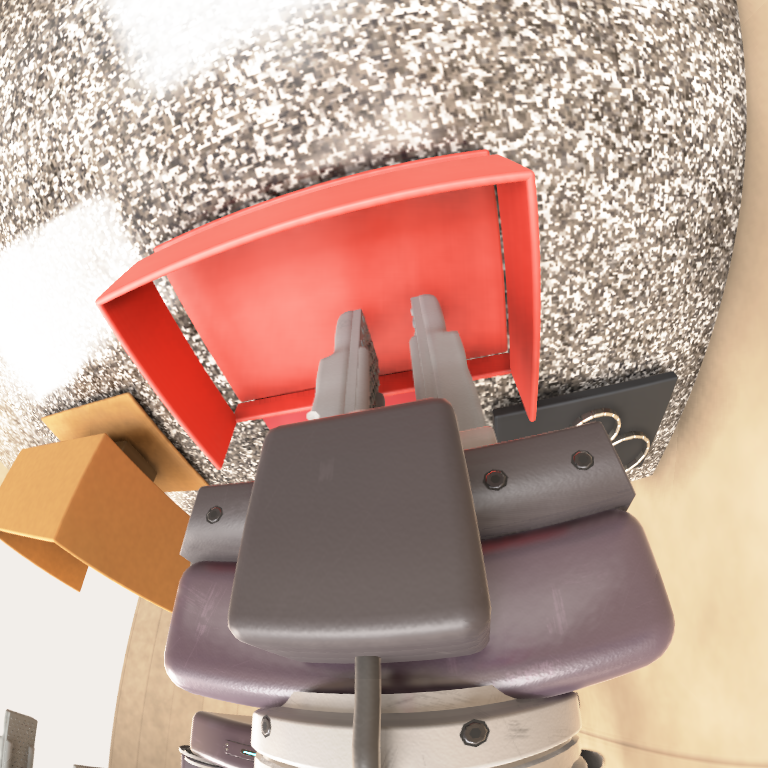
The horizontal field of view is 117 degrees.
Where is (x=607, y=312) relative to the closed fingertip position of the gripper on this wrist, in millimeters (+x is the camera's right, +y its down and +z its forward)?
(117, -16, 20)

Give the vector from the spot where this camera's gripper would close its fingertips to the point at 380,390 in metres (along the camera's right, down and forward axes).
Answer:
(-0.006, 0.026, 0.024)

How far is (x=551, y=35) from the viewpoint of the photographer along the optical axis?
9.0 centimetres

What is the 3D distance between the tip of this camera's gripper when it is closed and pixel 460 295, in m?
0.035

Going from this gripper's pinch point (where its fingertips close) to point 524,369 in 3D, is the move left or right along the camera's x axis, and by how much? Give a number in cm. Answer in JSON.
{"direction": "right", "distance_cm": 5.2}

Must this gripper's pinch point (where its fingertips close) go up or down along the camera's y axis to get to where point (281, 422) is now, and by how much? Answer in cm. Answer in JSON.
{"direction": "down", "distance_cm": 4.5}

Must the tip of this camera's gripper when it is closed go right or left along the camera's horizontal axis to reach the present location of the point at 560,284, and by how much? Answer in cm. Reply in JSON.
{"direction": "right", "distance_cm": 8.3}

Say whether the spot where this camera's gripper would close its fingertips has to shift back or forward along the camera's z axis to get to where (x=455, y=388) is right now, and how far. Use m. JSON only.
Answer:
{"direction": "back", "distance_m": 0.056}

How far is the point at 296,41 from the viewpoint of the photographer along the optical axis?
0.315 ft

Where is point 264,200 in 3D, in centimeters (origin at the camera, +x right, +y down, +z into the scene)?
(-5.0, -7.7, 14.0)

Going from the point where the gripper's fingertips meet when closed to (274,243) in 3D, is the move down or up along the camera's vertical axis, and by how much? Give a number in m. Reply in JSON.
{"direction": "up", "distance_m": 0.036}

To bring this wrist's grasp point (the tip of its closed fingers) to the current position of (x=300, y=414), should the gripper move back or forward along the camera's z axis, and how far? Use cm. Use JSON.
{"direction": "forward", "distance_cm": 5.3}

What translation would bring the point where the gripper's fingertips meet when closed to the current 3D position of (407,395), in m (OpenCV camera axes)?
(0.009, 0.029, 0.044)

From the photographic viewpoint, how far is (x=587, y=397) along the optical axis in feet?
0.658

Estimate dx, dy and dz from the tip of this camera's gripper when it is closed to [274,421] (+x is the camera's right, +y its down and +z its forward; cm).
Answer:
(-6.8, 4.5, 5.7)

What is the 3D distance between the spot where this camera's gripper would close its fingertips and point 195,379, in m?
0.095

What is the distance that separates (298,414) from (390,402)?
0.174 ft

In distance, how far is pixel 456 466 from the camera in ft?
0.153

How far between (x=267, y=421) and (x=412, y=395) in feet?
0.284
